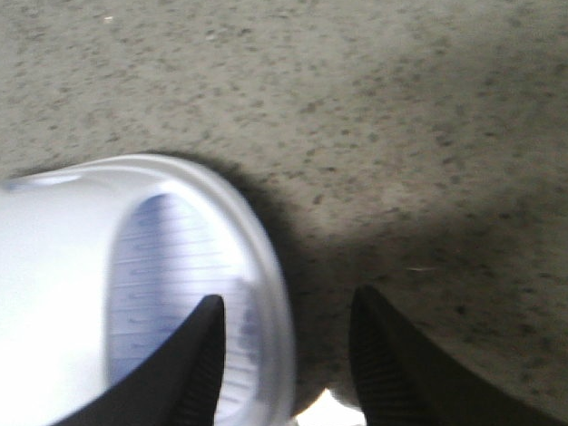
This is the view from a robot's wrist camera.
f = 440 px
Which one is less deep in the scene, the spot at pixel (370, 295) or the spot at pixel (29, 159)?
the spot at pixel (370, 295)
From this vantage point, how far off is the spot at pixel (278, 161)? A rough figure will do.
0.16 m
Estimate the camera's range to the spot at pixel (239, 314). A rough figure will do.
0.13 m
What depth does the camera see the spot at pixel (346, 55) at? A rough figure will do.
0.15 m
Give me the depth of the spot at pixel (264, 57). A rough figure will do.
0.16 m
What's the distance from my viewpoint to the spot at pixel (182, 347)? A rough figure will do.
0.09 m
